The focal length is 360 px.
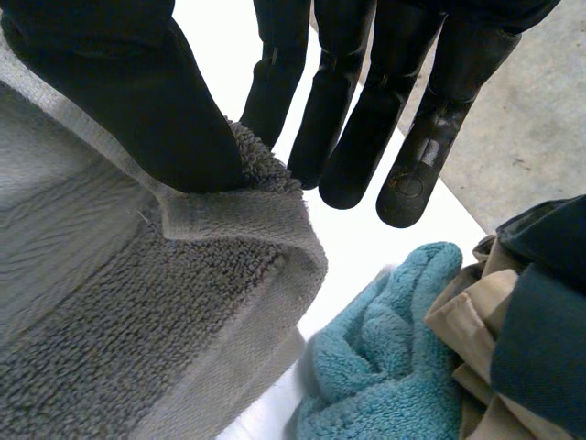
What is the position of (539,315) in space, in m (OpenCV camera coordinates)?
(0.086, 0.034, 0.123)

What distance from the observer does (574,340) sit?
0.370ft

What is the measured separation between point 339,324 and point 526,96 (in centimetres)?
48.3

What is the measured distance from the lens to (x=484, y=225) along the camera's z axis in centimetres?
60.9

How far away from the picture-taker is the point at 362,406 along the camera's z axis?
15.0 cm

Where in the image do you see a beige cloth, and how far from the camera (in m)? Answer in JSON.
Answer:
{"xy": [476, 321], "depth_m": 0.134}

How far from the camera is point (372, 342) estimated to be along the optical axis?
0.625 ft

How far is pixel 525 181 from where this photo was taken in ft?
1.823

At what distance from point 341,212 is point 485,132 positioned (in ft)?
1.172

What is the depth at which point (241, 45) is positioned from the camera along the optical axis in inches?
15.69

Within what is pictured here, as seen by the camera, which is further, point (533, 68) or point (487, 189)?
point (487, 189)

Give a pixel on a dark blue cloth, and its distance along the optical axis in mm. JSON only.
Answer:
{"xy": [545, 321], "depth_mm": 121}

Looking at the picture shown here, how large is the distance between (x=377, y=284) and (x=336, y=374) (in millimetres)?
111

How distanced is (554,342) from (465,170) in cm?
53.2

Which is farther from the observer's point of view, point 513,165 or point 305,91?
point 513,165

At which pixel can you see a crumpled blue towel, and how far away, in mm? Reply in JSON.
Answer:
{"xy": [394, 358], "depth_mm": 171}

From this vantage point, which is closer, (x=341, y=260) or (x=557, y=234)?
(x=557, y=234)

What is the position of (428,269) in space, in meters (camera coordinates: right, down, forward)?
(0.096, 0.037, 0.251)

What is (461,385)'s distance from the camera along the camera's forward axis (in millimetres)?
150

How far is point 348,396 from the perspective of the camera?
16.9 centimetres
